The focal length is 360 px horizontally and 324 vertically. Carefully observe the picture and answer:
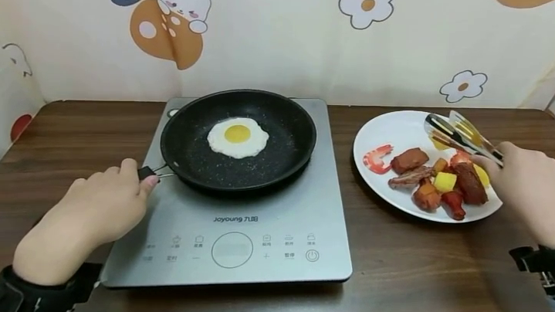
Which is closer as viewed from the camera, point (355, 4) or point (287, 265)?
point (287, 265)

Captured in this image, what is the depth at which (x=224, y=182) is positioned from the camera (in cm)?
50.6

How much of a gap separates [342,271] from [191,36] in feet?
1.418

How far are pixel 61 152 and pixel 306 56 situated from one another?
437 mm

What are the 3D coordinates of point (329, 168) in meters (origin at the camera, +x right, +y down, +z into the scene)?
(0.076, 0.020, 0.528)

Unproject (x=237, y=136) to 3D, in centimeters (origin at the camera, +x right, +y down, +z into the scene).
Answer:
(-6.1, -3.5, 55.8)

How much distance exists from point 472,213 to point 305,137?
0.872 ft

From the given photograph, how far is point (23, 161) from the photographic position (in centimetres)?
60.4

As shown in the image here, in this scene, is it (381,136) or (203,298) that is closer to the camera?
(203,298)

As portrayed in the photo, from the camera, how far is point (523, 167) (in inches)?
15.62

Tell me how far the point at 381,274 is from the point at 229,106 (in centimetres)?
35.1

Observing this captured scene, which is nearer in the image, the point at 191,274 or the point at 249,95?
the point at 191,274

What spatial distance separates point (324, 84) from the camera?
653 millimetres

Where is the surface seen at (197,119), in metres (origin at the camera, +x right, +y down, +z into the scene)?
(-0.123, -0.065, 0.567)

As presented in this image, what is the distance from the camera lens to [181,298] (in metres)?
0.466

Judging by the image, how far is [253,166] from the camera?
523 mm

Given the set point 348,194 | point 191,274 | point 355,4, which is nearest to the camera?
point 191,274

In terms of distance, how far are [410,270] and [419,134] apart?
261mm

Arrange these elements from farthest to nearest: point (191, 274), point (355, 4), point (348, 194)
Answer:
point (348, 194) → point (355, 4) → point (191, 274)

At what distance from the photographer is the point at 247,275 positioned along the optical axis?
43.0cm

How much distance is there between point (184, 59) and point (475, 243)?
547 mm

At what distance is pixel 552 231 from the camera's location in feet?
1.160

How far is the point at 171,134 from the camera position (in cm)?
51.9
